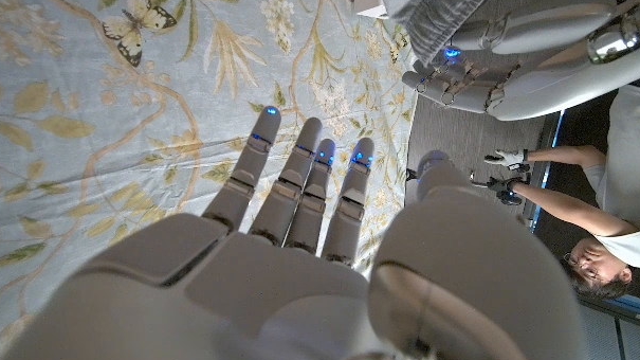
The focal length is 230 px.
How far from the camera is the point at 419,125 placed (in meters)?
1.857

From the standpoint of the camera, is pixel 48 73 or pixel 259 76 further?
pixel 259 76

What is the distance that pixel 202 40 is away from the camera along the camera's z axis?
1.161 ft

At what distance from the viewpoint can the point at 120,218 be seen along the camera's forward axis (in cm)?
31.1

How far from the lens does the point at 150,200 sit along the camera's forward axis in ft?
1.091

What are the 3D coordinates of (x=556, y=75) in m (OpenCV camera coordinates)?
(0.192, -0.078, 0.196)

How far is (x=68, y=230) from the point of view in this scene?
27.7 centimetres

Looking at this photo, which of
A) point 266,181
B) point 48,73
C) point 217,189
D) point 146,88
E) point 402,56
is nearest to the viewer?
point 48,73

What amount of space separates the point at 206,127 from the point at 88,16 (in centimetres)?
16.1

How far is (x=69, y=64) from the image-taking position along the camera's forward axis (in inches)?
10.35

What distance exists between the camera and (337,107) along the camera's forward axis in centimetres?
58.6

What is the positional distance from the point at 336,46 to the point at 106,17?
0.412 m

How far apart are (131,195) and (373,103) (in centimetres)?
60.6

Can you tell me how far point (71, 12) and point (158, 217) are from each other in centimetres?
23.5

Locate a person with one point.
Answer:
(610, 207)

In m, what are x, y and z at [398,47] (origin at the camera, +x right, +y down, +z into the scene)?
(0.240, -0.375, 0.745)

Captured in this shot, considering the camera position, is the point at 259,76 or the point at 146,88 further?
the point at 259,76

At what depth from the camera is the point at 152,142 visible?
1.069 ft
